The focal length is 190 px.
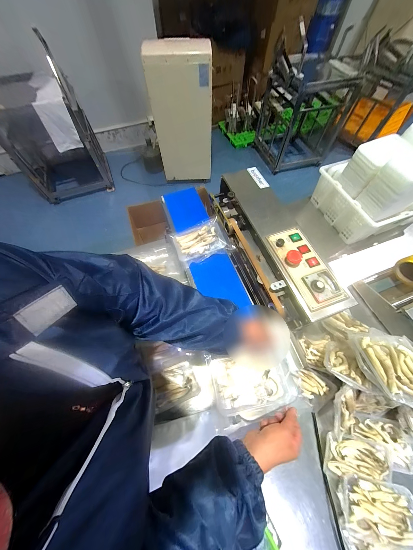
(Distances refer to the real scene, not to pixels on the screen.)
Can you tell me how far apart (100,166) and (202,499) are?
8.247ft

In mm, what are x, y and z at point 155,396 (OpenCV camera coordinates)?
(-154, 363, 570)

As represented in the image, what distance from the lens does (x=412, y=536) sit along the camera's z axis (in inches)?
17.00

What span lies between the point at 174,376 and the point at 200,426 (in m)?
0.154

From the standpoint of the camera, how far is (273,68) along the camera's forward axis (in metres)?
1.951

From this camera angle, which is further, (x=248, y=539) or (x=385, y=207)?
(x=385, y=207)

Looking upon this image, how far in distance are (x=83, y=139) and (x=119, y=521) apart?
7.630ft

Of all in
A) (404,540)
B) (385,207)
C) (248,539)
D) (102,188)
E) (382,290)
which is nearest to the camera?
(248,539)

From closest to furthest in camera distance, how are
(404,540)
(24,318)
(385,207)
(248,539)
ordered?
1. (24,318)
2. (248,539)
3. (404,540)
4. (385,207)

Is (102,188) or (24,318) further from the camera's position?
(102,188)

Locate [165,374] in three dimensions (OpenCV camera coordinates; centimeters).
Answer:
(-12.5, 30.5, 58.2)

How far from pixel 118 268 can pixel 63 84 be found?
2092 mm

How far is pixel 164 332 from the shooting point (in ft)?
1.273

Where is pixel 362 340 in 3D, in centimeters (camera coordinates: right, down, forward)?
(38.9, 16.3, 47.7)

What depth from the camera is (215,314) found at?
15.13 inches

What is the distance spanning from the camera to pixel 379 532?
16.98 inches

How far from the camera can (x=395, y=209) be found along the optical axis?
713 mm

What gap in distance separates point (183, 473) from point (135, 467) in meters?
0.172

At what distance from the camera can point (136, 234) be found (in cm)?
138.9

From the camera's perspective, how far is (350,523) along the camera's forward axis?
0.448m

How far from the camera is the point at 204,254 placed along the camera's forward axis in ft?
2.003

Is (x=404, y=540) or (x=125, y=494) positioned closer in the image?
(x=125, y=494)
